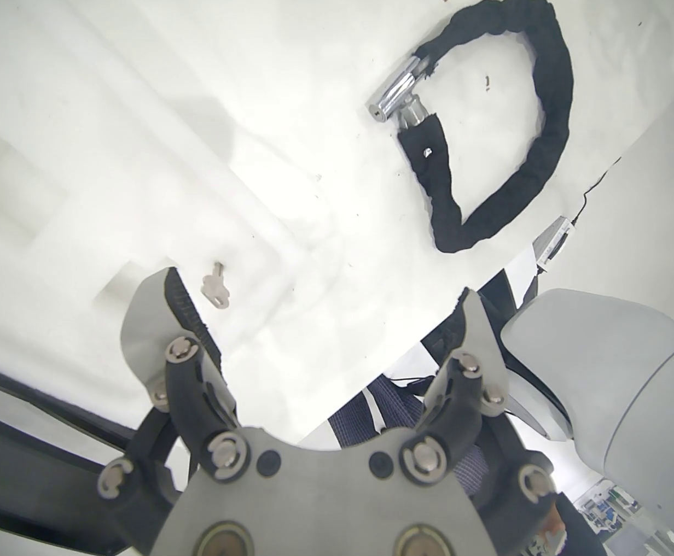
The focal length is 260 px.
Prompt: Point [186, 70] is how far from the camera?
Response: 15.5 centimeters.

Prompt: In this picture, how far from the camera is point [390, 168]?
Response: 23.3 centimeters.

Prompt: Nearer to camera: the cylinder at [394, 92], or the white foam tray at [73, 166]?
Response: The white foam tray.

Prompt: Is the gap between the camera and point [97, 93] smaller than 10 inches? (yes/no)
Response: Yes.

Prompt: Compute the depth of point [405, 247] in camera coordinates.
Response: 27.3 centimeters.

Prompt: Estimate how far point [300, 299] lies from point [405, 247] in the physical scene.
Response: 12.0 centimeters.

